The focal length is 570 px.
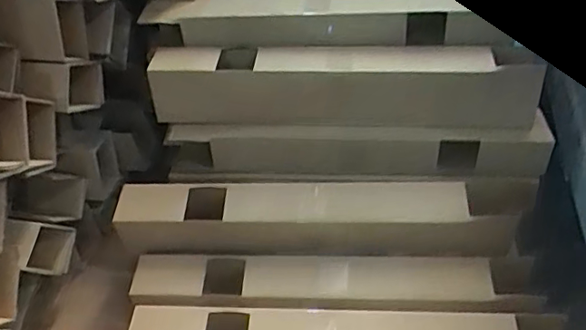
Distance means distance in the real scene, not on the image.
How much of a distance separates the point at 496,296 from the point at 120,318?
0.641m

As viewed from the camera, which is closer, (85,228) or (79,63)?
(79,63)

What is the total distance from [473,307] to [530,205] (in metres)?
0.217

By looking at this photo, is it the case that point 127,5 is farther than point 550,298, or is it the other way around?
point 127,5

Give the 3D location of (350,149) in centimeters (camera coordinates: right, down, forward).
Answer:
(10.2, -2.8, 100.9)

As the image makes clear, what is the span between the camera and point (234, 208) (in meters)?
1.008

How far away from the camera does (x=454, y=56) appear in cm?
93.7

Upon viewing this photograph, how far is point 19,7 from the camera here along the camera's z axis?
0.901 meters

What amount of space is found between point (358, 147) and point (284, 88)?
16.6 centimetres

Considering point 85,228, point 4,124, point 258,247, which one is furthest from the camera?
point 85,228

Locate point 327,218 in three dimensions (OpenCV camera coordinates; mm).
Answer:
(58, 88, 949)

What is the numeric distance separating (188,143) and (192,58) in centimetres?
16.1

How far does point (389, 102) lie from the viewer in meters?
0.954

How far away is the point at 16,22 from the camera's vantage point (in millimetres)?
930

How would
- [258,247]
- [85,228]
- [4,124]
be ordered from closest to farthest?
1. [4,124]
2. [258,247]
3. [85,228]

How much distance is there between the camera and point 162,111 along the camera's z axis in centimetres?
110.8

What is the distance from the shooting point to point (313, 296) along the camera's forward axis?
0.977 metres

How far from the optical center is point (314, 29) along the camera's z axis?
1.011 metres

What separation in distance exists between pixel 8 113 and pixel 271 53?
0.436 metres

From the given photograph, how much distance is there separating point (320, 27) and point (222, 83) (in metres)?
0.203

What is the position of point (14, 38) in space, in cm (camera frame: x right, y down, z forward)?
(-46.8, -21.2, 95.8)

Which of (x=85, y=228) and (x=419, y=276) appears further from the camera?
(x=85, y=228)

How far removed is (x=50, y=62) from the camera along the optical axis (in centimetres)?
96.4
